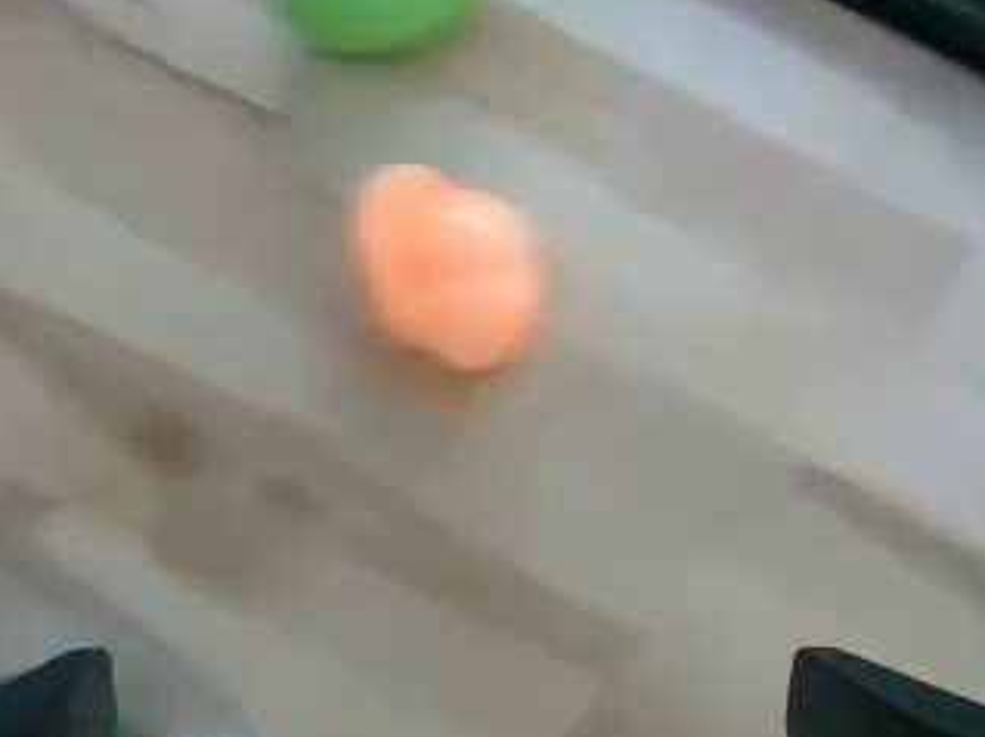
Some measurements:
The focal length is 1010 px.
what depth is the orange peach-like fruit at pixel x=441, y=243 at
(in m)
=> 0.282 meters.
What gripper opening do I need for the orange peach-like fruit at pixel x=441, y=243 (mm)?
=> 58 millimeters.
